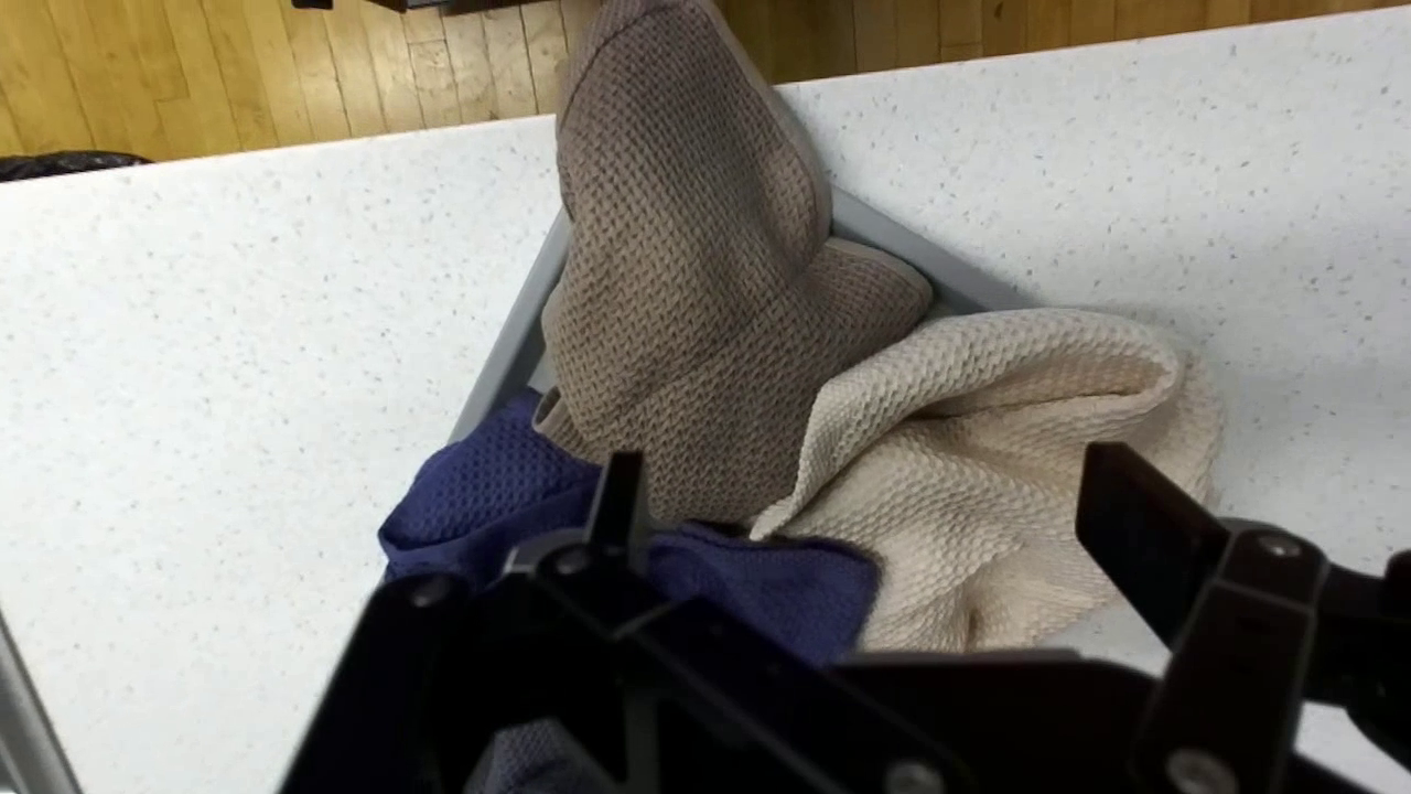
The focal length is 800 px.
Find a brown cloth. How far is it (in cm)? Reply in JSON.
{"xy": [718, 307], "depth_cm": 30.7}
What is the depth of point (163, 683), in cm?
47.4
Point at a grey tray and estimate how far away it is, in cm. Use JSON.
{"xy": [972, 293], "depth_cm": 35.7}
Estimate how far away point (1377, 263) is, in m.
0.355
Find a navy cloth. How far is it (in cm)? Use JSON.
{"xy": [502, 489], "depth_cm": 36.5}
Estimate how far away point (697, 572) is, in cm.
36.4
